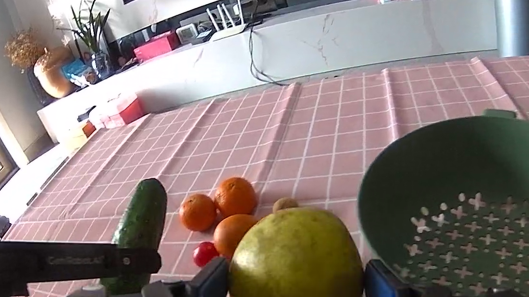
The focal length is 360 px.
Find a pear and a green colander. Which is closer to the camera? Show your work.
Pear: at (295, 280), depth ≈ 11.2 cm
Green colander: at (491, 221), depth ≈ 29.5 cm
Comparison: 11.2 < 29.5
Closer: pear
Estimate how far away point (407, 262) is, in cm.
28.8
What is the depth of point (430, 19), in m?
1.544
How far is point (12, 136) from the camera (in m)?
2.101
